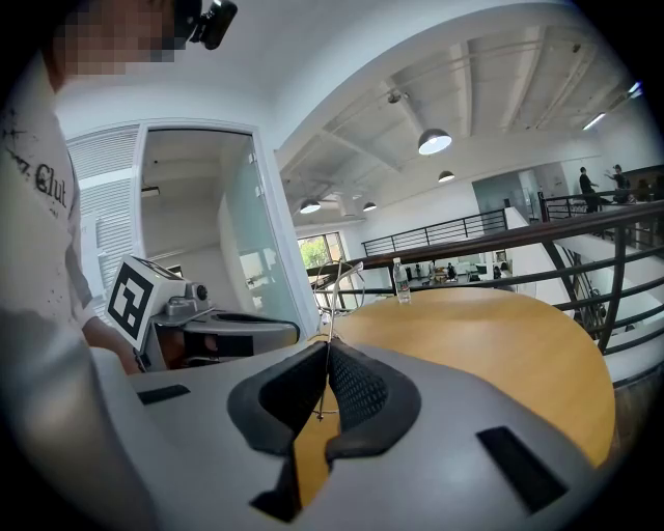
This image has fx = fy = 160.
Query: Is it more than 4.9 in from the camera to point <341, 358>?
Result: No
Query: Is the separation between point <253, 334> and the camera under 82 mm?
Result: No
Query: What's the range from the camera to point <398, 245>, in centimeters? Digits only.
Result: 584.5
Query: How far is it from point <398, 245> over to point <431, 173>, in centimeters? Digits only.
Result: 284.9
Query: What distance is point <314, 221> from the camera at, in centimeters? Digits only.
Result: 478.1
